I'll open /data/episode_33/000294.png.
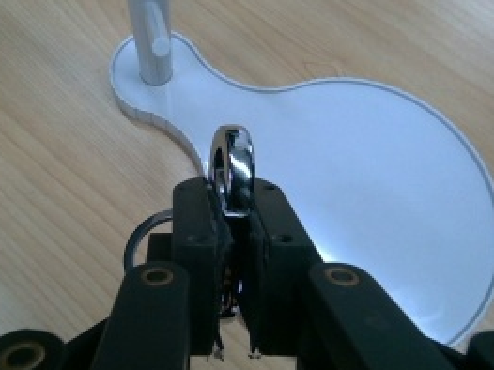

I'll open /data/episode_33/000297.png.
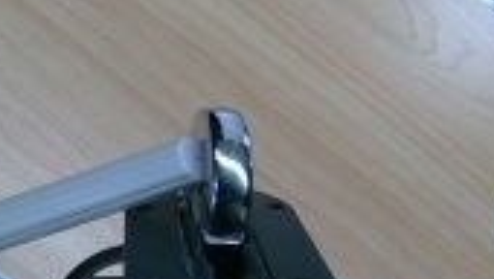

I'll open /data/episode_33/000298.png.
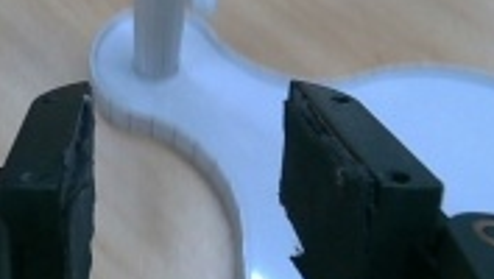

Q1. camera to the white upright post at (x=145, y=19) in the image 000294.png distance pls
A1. It's about 7.3 inches away.

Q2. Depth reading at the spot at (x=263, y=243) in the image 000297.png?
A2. Close to 3.6 inches.

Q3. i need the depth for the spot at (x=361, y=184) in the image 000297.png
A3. I'd estimate 11.4 inches.

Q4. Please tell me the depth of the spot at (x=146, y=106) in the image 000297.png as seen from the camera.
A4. The depth is 10.7 inches.

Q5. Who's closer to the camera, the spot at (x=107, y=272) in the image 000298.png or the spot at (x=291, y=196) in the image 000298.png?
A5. Closer: the spot at (x=291, y=196) in the image 000298.png

